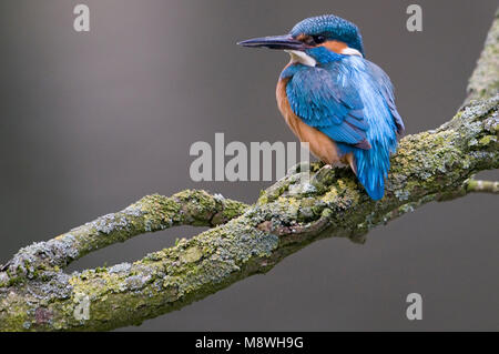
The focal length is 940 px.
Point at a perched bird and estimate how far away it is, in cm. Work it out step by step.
Pixel: (336, 97)
Edge pixels: (296, 26), (383, 194)
Apparent span = sqrt((383 - 296)^2 + (194 - 26)^2) = 189 px
Physical span: about 11.3 cm
Depth = focal length * physical span / apparent span = 940 * 11.3 / 189 = 56.2 cm
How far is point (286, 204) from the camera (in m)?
0.494
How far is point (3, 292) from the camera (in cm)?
46.2
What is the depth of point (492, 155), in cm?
51.6
